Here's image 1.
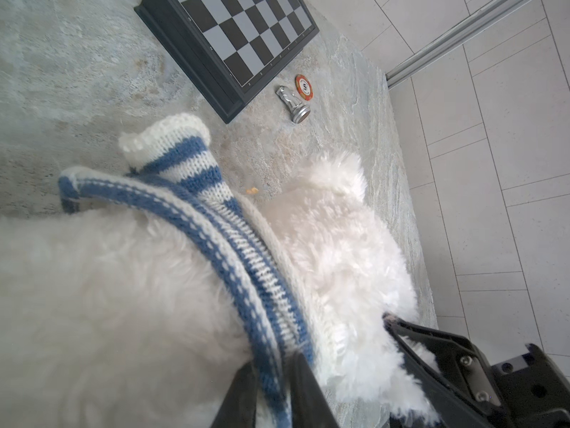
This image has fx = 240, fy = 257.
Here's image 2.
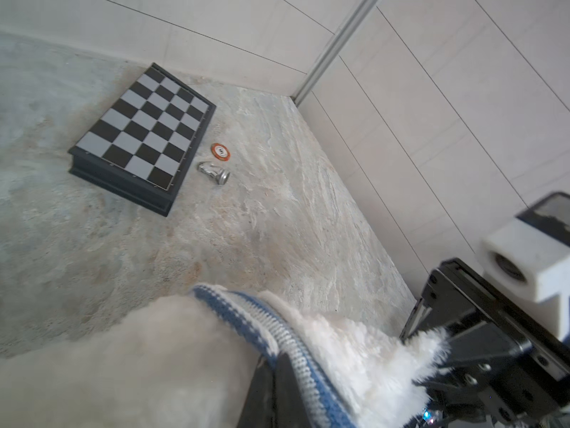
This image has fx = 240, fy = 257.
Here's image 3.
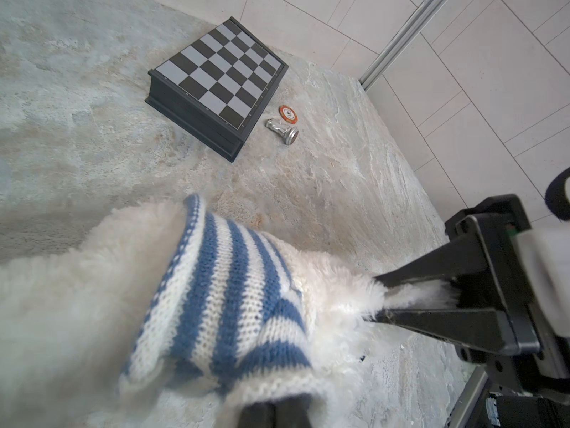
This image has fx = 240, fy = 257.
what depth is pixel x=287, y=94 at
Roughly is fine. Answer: Approx. 20in
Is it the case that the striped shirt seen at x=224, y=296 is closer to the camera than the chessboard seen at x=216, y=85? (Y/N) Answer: Y
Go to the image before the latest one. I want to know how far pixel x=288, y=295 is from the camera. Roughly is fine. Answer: Approx. 16in
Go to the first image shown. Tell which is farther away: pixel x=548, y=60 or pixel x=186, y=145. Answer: Pixel x=548, y=60
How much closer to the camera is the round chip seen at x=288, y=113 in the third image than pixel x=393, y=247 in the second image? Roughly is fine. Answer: 12in
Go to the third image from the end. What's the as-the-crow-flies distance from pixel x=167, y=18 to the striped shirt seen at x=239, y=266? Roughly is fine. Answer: Approx. 10in
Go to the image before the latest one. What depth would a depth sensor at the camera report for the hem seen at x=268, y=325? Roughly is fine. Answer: Approx. 4in
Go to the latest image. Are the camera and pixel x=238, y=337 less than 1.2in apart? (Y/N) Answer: N
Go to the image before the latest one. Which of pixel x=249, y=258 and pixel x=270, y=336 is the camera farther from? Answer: Pixel x=249, y=258
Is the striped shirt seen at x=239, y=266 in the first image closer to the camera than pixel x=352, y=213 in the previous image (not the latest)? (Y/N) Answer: Y
